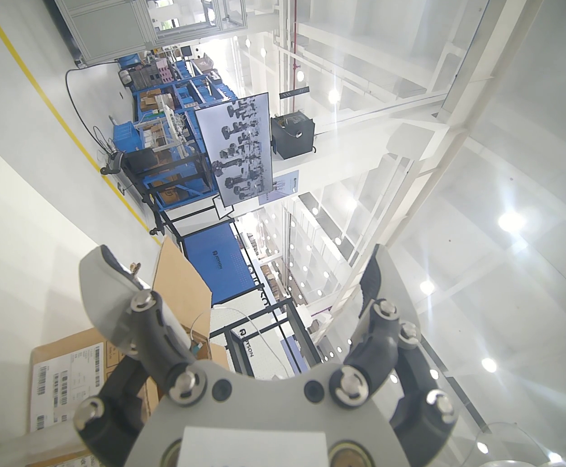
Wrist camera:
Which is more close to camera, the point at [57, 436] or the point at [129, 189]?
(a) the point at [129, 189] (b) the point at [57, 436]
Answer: b
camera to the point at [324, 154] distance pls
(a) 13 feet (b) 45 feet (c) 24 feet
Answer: a
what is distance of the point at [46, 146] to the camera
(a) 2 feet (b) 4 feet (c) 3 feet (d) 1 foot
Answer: b
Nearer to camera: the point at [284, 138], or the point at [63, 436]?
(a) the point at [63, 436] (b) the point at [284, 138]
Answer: a
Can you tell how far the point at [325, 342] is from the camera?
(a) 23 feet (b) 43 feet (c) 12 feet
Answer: a
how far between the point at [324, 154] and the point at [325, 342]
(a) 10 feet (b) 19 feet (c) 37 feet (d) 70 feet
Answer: b
